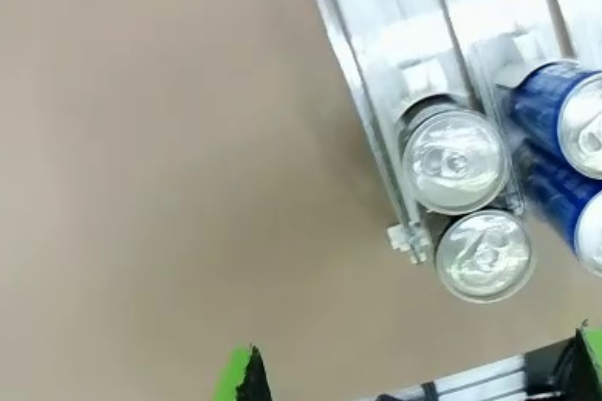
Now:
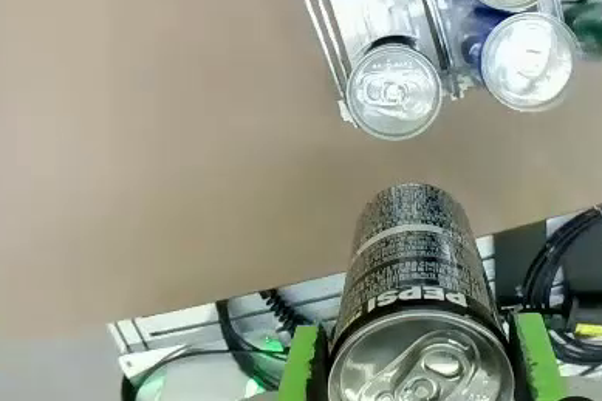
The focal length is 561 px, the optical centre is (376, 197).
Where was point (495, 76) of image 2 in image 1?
[589, 247]
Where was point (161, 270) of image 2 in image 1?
[197, 396]
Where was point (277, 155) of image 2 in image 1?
[322, 286]
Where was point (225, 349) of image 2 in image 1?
out of view
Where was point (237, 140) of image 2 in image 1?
[279, 271]
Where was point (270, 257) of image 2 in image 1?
[314, 383]
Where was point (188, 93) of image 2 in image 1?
[223, 223]
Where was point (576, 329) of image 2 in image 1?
out of view
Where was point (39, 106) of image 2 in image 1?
[53, 230]
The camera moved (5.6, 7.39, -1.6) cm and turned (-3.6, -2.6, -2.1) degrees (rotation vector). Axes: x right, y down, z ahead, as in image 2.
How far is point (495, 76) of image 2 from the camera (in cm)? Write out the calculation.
Same point in image 1: (589, 247)
Lens distortion: too large to triangulate
Depth by eye ≈ 27.9 cm
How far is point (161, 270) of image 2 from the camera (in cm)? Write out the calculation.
Same point in image 1: (197, 396)
Lens distortion: too large to triangulate
Depth by eye ≈ 49.2 cm
